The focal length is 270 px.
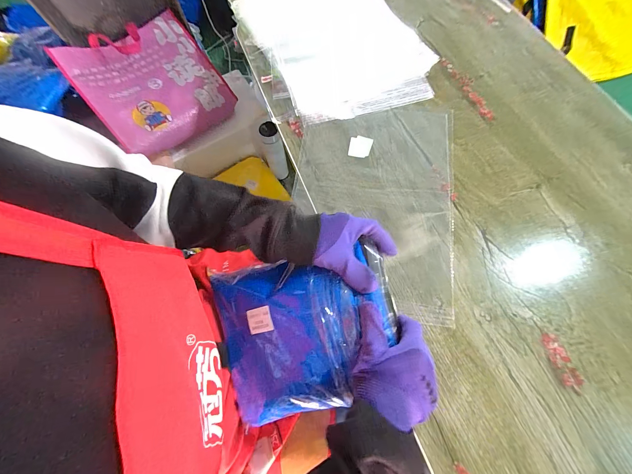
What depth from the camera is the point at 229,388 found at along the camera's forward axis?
1.230ft

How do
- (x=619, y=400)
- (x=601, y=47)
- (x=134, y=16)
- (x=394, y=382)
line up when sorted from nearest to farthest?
1. (x=394, y=382)
2. (x=619, y=400)
3. (x=134, y=16)
4. (x=601, y=47)

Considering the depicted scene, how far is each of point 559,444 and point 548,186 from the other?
1.201 feet

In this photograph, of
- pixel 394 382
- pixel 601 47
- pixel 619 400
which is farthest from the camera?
pixel 601 47

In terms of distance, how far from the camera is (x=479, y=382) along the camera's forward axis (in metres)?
0.348

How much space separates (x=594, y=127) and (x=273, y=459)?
76.4 centimetres

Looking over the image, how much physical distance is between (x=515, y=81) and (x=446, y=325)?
0.512m

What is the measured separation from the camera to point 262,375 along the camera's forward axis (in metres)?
0.350

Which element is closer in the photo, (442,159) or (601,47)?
(442,159)

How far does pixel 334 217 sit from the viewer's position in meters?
0.335

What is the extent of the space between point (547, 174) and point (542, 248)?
0.138 metres

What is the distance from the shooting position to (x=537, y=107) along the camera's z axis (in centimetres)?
51.5

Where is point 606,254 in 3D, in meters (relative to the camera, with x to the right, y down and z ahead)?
(0.435, 0.026, 0.404)

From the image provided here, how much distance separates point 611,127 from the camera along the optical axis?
485 mm

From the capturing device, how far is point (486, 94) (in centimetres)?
53.4

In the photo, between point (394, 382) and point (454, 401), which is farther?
point (454, 401)

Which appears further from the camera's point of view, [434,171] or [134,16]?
[134,16]

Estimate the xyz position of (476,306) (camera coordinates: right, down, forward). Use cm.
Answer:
(22.7, 9.8, 38.1)

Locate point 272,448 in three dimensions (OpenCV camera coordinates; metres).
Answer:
(-0.060, 0.292, 0.373)

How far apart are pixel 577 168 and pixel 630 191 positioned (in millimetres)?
82

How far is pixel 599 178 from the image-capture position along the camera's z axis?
1.476 ft

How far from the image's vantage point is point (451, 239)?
41.7 cm

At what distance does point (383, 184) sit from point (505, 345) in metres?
0.291
